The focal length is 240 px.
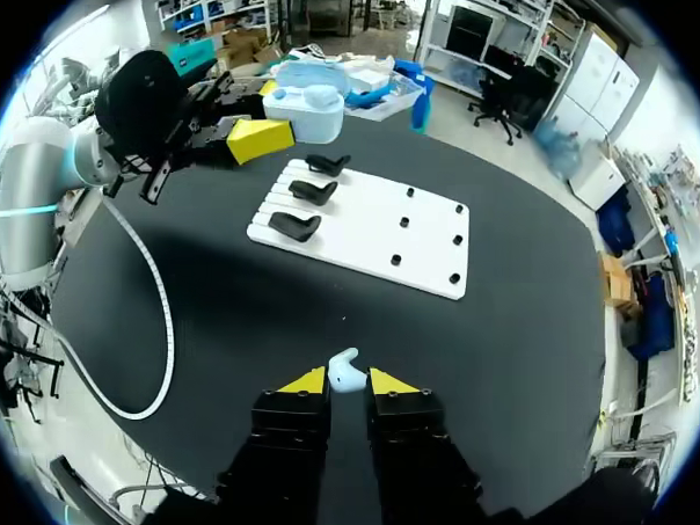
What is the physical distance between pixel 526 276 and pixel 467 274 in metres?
0.120

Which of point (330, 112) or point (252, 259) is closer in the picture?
point (330, 112)

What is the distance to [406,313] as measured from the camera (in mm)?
283

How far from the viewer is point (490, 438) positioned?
0.213 m

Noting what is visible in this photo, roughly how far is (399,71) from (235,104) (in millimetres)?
1432

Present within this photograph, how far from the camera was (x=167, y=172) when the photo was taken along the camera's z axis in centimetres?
13.5

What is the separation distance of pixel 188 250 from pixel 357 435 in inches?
13.06

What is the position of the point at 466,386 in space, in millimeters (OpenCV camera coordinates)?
(142, 149, 245)

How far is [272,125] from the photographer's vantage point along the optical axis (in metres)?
0.123

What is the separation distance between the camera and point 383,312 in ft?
0.926

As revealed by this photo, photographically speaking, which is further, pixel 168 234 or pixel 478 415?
pixel 168 234

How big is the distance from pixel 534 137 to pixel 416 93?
267.8 centimetres

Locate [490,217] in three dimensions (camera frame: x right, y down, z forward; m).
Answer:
(0.239, -0.080, 0.363)

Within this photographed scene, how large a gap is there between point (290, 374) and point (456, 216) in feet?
1.037

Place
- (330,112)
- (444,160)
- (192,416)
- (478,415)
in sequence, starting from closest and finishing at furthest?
(330,112)
(192,416)
(478,415)
(444,160)

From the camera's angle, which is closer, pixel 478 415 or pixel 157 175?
pixel 157 175

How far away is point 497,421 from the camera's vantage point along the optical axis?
0.731ft

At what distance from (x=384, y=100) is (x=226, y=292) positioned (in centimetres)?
76.4

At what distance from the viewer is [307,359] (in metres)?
0.253

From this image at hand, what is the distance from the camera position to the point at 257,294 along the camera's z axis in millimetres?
281

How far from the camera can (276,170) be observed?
0.377 meters

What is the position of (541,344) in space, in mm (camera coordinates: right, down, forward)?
(291, 119, 270)

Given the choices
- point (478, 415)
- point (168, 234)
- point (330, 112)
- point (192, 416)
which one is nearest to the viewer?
point (330, 112)
